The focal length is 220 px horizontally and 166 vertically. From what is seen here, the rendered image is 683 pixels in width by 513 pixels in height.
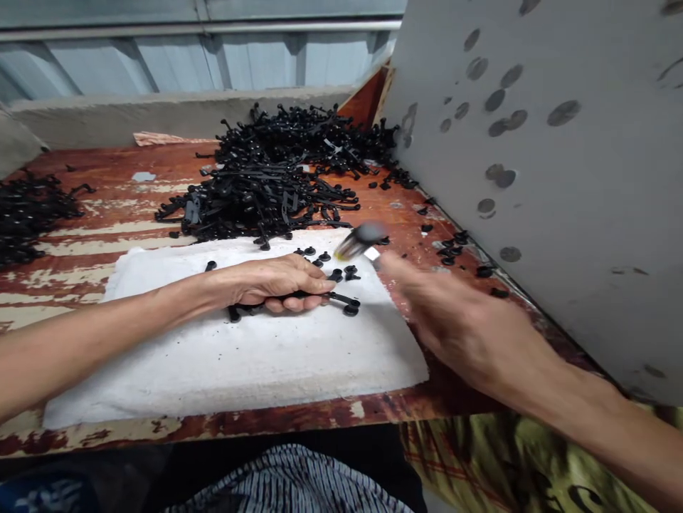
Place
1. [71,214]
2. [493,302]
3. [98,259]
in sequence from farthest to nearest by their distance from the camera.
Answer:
[71,214] > [98,259] > [493,302]

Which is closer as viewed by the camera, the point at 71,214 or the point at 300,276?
the point at 300,276

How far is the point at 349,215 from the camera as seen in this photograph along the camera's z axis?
16.10 inches

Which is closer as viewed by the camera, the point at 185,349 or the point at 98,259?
the point at 185,349

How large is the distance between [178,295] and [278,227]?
0.203m

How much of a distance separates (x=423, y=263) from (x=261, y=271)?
9.82 inches

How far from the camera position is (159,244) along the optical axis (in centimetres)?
29.6

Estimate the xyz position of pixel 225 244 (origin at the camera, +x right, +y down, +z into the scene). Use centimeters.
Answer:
(-16.5, -2.3, 28.8)

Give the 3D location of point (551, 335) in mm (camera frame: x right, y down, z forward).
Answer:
(221, 114, 302)

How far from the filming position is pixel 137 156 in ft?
1.563

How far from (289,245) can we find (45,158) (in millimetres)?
770

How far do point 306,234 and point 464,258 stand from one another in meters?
0.231

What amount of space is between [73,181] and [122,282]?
0.437m

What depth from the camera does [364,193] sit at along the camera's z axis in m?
0.468

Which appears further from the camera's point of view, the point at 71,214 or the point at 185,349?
the point at 71,214

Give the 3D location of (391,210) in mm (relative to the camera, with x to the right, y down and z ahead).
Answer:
(85, -110, 435)

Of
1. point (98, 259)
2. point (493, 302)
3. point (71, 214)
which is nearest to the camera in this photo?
point (493, 302)

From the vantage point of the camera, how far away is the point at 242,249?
0.956 ft

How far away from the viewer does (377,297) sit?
0.898 ft

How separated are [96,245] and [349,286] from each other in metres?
0.404

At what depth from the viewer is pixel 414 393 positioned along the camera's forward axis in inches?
9.00

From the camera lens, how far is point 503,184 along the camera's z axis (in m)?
0.340

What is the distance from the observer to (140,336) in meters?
0.139
